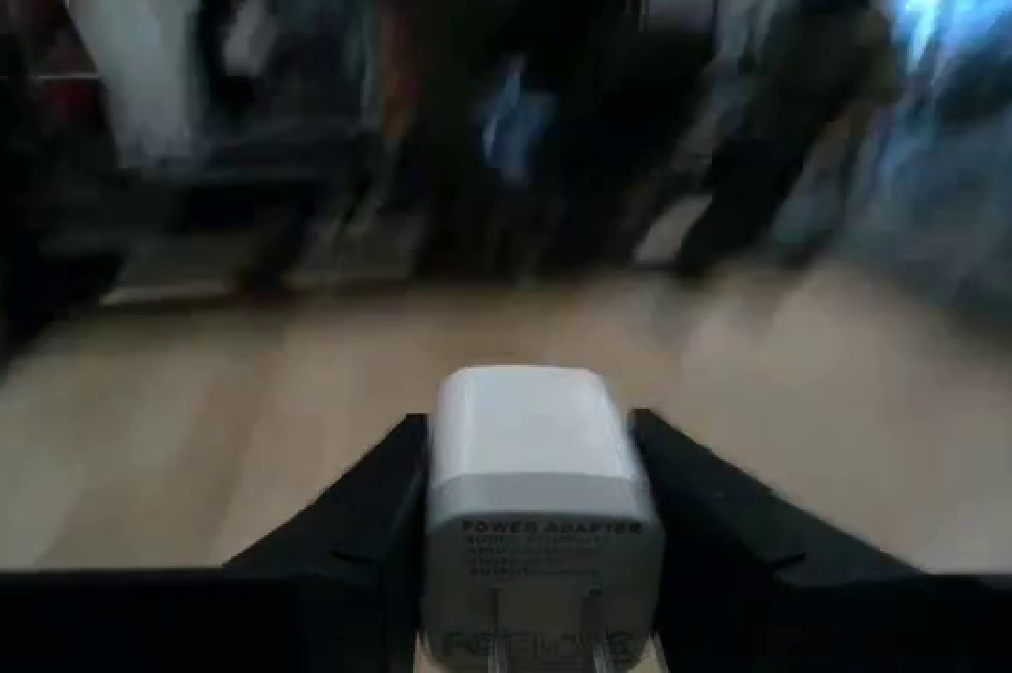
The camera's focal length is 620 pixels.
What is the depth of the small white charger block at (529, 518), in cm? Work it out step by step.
True span ≈ 2.7 cm
Edge pixels: (428, 515), (659, 524)
Apparent span = √((659 − 428)² + (524 − 515)²) = 231 px
Distance from the camera = focal length × true span / apparent span = 620 × 2.7 / 231 = 7.2 cm
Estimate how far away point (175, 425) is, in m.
0.285
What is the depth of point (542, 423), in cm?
8.8
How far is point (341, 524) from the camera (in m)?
0.067
